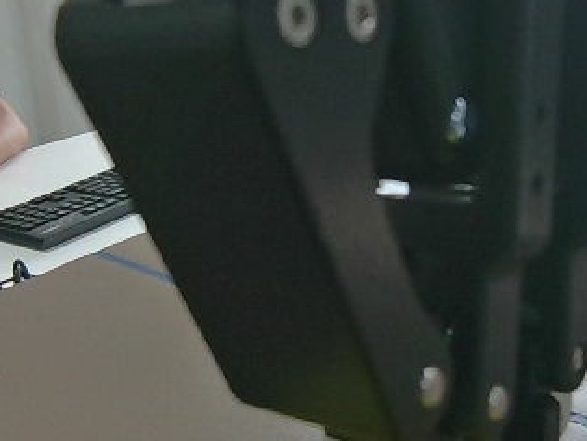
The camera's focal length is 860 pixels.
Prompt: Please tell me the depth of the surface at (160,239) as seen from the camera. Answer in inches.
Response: about 4.5 in

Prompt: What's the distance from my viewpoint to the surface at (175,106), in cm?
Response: about 9.6 cm

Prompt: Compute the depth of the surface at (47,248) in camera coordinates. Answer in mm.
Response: about 1101 mm

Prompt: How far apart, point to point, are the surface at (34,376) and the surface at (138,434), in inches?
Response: about 4.5 in

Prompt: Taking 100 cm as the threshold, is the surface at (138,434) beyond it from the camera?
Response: no

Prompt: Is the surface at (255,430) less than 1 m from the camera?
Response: yes

